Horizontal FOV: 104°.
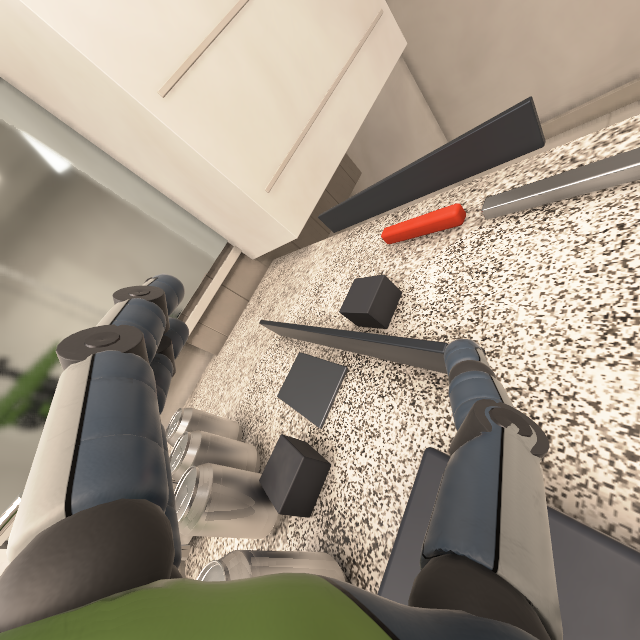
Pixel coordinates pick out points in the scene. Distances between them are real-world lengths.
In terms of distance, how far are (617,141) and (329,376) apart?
39.3cm

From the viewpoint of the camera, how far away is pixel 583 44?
109.2 centimetres

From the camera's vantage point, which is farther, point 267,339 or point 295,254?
point 295,254

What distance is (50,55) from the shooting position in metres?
0.436

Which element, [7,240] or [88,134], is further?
[88,134]

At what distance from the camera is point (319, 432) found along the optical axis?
332 millimetres

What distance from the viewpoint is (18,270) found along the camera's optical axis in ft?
1.950

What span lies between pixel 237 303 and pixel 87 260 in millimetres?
411

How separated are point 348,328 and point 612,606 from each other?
12.75 inches

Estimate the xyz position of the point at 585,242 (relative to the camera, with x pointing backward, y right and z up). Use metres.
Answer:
(-0.215, 0.230, 0.067)

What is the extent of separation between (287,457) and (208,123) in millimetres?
633

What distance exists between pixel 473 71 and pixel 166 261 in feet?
5.942

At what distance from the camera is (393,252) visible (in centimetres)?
41.2

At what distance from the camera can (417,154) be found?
4.928ft

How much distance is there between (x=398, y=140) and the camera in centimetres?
140.4

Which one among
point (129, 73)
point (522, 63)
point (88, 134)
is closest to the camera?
point (129, 73)

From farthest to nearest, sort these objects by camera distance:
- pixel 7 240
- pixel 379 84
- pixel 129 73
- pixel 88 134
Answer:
pixel 379 84, pixel 88 134, pixel 7 240, pixel 129 73

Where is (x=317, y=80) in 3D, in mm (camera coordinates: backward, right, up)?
(-643, -7, 623)

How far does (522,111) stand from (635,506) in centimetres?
36.7

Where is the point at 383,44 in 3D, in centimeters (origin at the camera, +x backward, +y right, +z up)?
(-76.6, 19.7, 85.3)

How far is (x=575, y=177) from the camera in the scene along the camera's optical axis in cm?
23.1

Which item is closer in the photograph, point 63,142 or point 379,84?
point 63,142

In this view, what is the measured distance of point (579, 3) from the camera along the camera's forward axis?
39.71 inches
